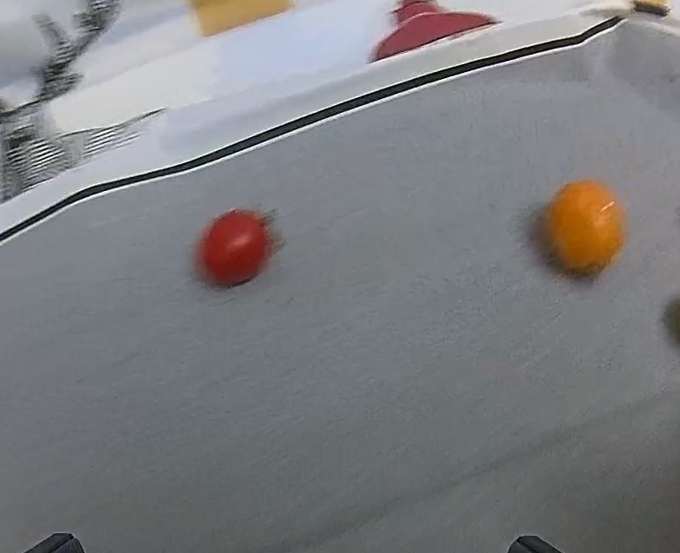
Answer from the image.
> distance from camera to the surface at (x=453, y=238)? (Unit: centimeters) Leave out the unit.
28.4
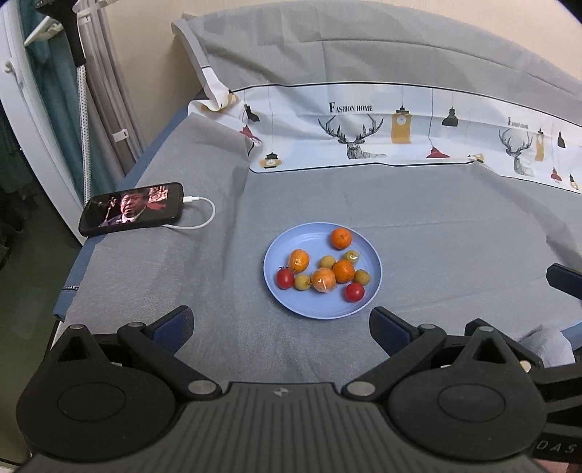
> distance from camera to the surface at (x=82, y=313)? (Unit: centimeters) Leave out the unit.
23.7
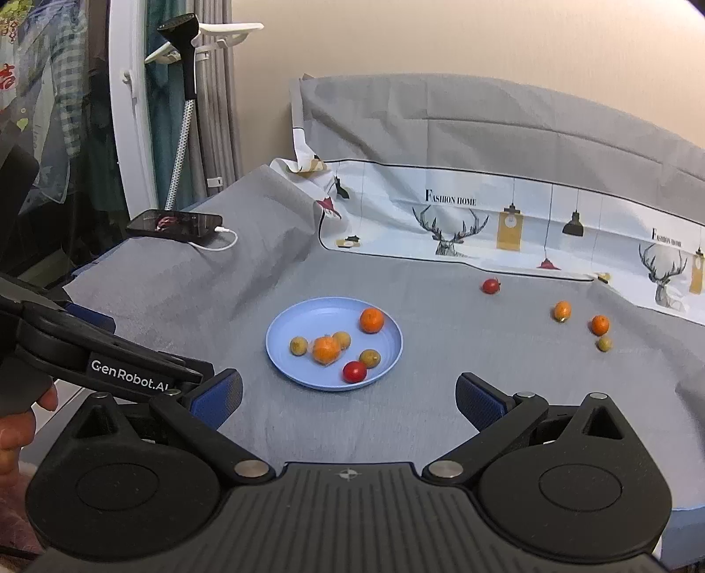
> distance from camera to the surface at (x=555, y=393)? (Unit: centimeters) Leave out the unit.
39.1
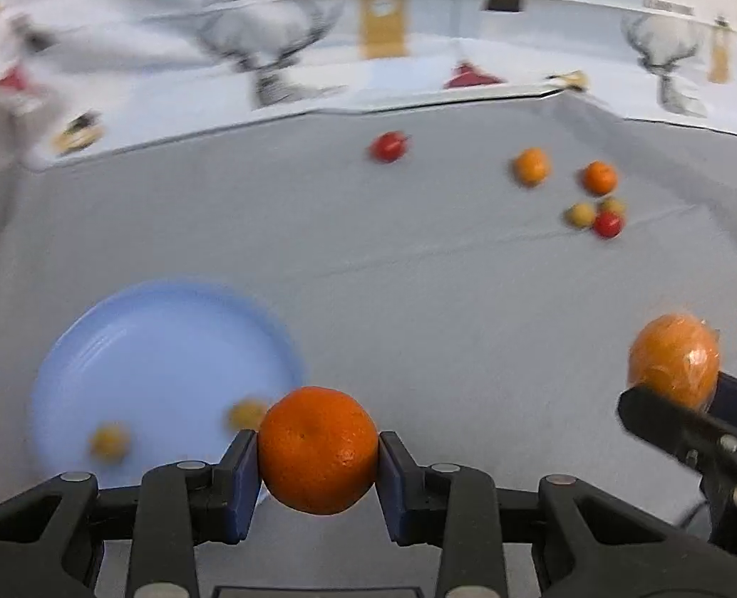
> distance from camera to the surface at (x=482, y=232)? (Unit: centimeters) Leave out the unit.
49.1
